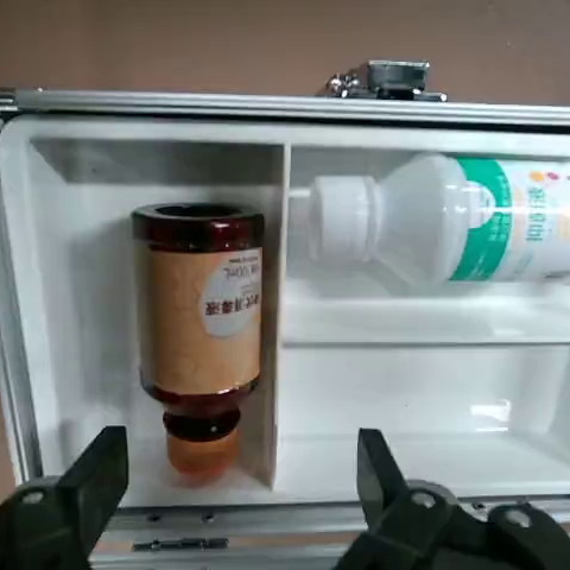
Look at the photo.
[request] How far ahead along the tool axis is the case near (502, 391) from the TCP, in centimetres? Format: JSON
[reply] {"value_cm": 6.0}
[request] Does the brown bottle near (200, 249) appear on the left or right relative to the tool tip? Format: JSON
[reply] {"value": "left"}
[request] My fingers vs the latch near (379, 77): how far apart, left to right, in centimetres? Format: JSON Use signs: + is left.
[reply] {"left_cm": -4.0}
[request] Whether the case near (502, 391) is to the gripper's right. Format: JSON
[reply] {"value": true}
